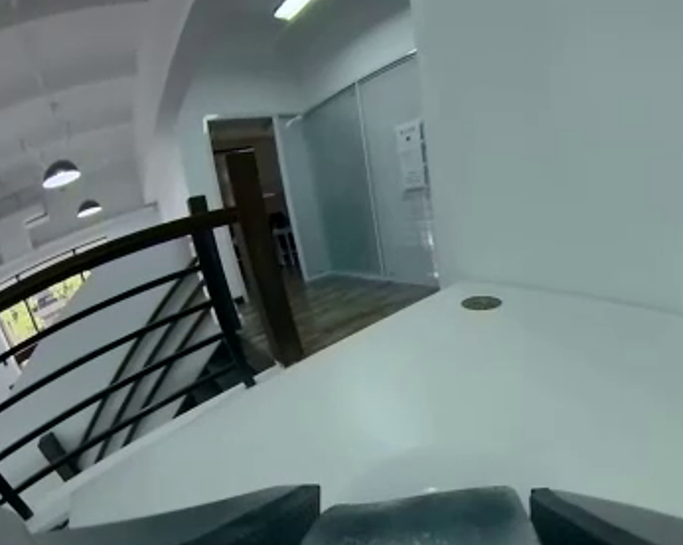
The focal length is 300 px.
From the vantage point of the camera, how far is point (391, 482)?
158 millimetres

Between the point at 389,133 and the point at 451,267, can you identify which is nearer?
the point at 451,267

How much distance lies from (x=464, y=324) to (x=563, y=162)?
296mm

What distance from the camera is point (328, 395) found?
28.2cm

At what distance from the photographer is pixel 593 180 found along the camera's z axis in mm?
340

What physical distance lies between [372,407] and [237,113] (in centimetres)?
501.5

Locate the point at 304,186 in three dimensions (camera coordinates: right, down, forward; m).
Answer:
(-0.603, -1.381, 5.013)

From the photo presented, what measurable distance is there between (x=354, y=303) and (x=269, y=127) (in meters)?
3.168

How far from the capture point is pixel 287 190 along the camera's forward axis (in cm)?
488.6

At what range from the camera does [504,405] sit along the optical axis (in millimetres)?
202

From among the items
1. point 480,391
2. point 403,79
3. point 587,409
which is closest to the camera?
point 587,409

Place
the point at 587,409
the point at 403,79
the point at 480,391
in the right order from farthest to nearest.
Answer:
the point at 403,79 > the point at 480,391 > the point at 587,409

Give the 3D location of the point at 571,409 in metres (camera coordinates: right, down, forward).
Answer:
(0.180, 0.104, 0.172)

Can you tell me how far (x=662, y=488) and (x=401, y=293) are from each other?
11.762 feet

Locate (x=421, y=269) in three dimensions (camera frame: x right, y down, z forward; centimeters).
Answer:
(99.2, -5.8, 370.7)

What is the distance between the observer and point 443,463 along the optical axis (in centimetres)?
16.3

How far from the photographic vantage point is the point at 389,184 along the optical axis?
12.294 feet

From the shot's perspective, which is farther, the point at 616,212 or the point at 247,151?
the point at 247,151

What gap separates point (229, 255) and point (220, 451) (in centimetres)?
425.4

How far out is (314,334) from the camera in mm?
2924

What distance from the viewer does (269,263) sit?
179.1 centimetres

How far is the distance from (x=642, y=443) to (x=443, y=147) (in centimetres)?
56.4

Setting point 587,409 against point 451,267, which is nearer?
point 587,409
